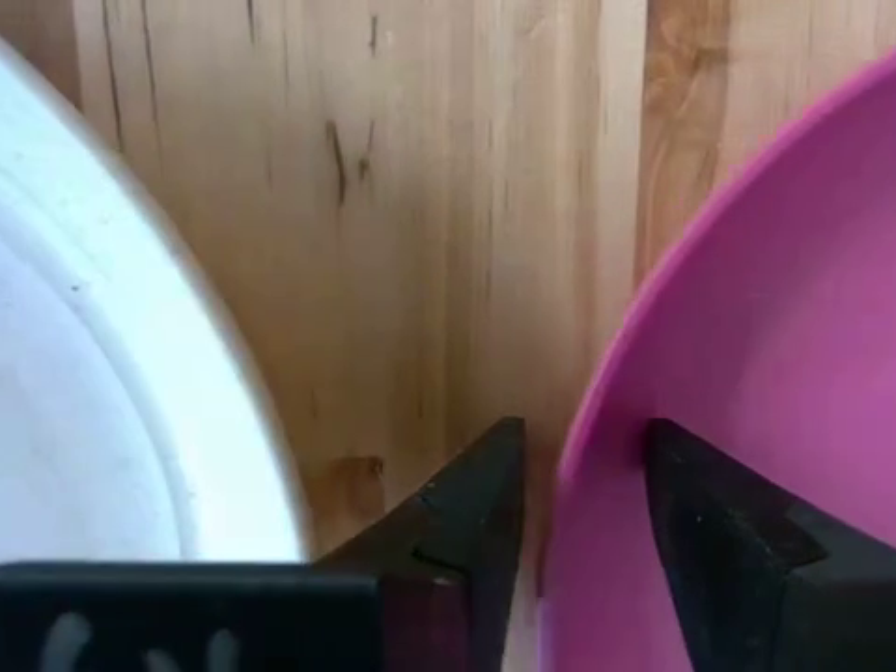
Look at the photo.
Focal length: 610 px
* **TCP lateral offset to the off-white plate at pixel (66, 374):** 85 mm left
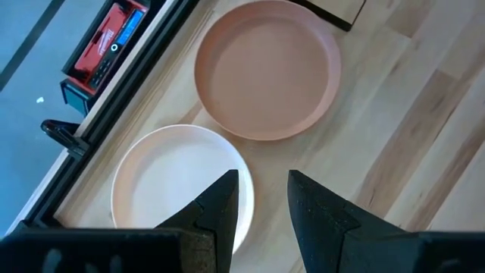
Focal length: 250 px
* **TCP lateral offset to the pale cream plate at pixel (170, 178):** 110 mm left
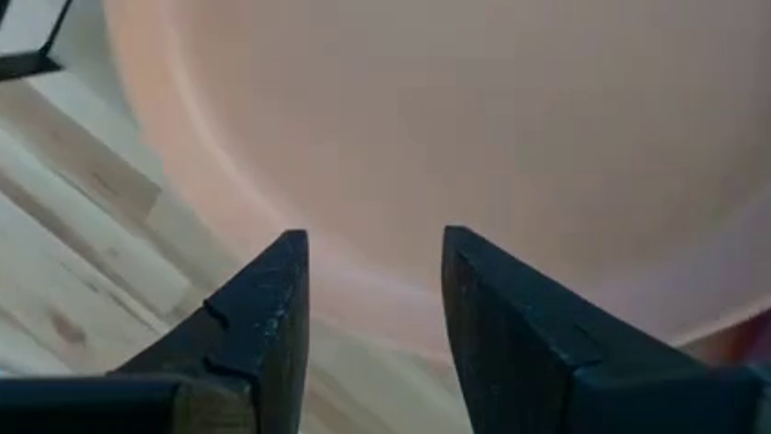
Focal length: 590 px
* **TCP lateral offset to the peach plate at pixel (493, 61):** 36 mm right
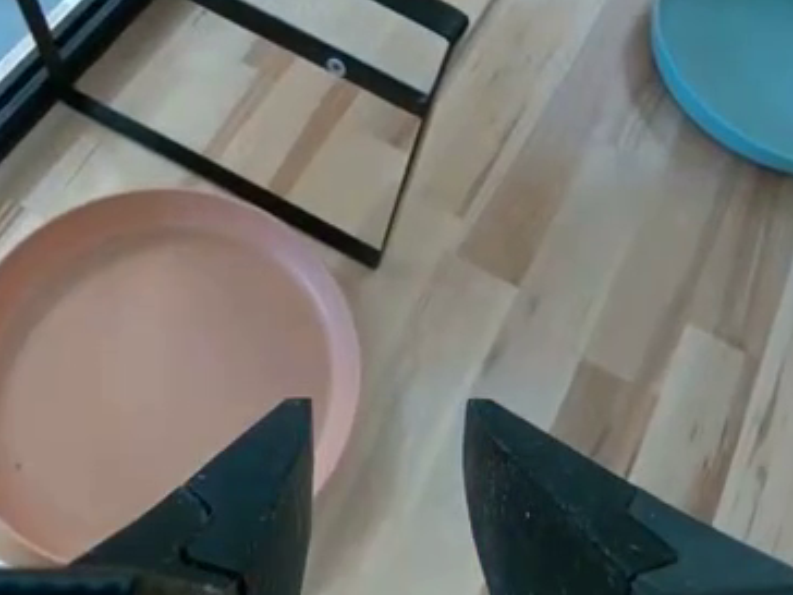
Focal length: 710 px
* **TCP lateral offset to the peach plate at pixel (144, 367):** 102 mm left
